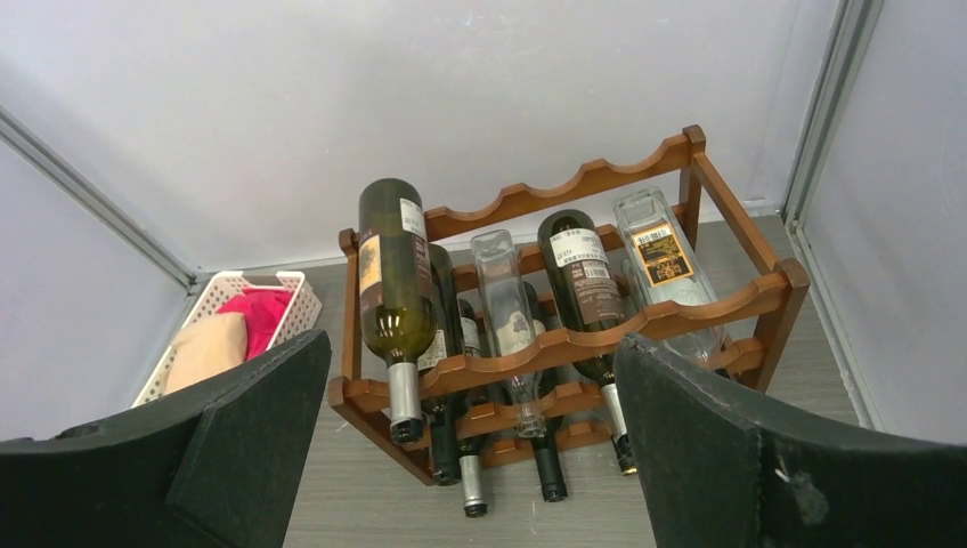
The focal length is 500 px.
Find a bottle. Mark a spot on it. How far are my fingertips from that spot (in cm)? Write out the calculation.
Where the fingertips would meet: at (467, 340), depth ≈ 14.9 cm
Bottle: at (397, 320), depth ≈ 46.3 cm
Ahead = object depth - fingertip depth = 46.3 - 14.9 = 31.4 cm
Right of the fingertips ≈ -7.2 cm
Down from the fingertips ≈ 1.9 cm
Total distance = sqrt(ahead^2 + right^2 + down^2) = sqrt(31.4^2 + (-7.2)^2 + 1.9^2) = 32.3 cm
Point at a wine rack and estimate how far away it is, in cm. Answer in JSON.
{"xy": [770, 297], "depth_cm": 41.8}
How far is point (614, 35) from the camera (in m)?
0.602
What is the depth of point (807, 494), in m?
0.062
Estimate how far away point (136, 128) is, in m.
0.785
